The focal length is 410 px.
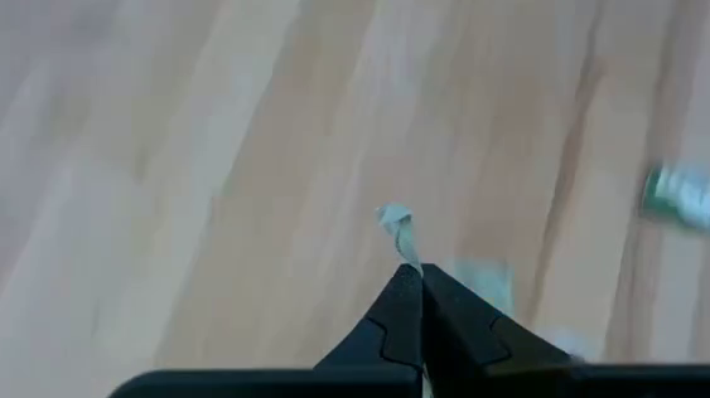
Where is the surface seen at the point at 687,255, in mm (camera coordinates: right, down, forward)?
(193, 32, 223)

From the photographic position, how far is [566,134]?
24.1 centimetres

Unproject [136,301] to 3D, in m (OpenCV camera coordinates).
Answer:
(-0.116, 0.055, 0.221)

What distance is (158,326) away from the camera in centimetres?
21.8

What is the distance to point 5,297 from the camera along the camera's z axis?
223 mm

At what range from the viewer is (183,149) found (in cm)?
24.1

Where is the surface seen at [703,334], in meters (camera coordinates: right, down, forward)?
(0.193, 0.075, 0.213)

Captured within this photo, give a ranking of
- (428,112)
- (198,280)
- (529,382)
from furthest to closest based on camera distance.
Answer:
(428,112)
(198,280)
(529,382)

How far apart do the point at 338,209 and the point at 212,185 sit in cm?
7.3

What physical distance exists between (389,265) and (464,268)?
4.2 cm

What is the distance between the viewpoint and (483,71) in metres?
0.25

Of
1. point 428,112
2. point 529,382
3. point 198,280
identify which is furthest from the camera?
point 428,112

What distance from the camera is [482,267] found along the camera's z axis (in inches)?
8.78

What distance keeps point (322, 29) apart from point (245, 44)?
0.159 feet

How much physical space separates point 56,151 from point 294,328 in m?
0.17

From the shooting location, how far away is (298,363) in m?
0.21

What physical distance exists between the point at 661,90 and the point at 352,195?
207 millimetres

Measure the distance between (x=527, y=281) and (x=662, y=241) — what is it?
0.09m

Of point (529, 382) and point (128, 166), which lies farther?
point (128, 166)

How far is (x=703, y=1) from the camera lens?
0.26 m

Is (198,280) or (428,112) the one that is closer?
(198,280)

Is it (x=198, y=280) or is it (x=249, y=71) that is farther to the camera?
(x=249, y=71)

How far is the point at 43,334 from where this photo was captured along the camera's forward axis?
0.716ft
